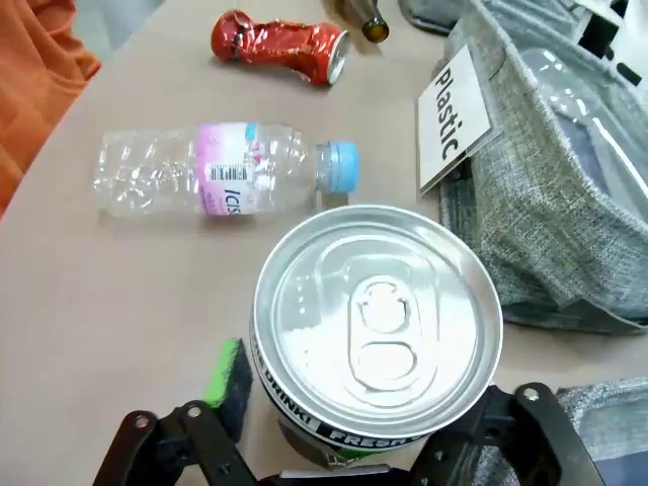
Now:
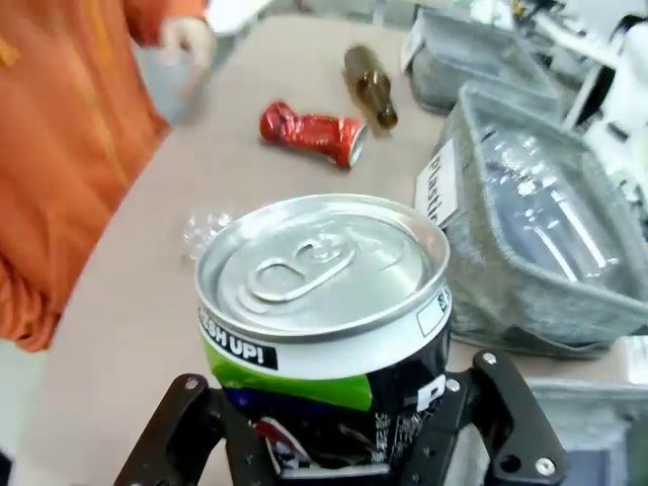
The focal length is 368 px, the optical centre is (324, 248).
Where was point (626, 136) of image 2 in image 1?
[638, 79]
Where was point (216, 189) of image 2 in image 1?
[151, 121]
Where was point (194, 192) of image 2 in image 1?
[124, 128]
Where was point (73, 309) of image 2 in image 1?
out of view
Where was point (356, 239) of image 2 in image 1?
moved
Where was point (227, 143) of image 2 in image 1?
[170, 66]
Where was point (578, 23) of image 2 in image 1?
out of view
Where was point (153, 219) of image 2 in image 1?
[70, 167]
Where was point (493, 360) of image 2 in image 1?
on the gripper
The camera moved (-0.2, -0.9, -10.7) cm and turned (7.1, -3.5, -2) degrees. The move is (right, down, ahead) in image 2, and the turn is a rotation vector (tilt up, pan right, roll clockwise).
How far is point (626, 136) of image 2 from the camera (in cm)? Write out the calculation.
In image 1: (638, 79)
Lens distortion: too large to triangulate
Depth ≈ 55.2 cm
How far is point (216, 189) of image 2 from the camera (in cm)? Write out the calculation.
In image 1: (151, 121)
Lens distortion: too large to triangulate
Depth ≈ 39.6 cm
